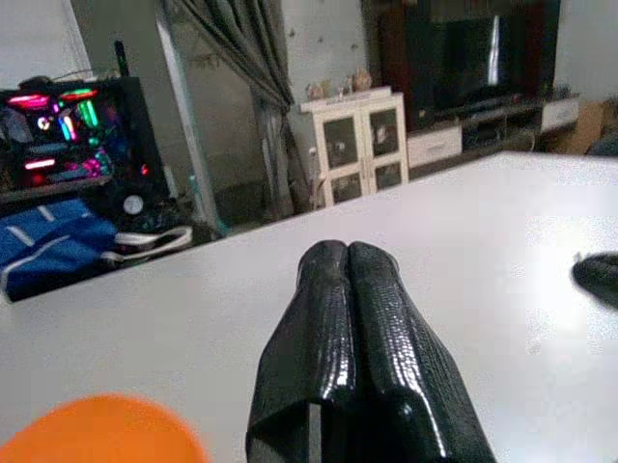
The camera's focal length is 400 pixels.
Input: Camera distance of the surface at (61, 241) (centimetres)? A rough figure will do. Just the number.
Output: 76
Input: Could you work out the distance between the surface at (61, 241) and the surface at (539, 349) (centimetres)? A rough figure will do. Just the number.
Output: 81
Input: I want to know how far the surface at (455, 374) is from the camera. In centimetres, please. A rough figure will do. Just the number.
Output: 6
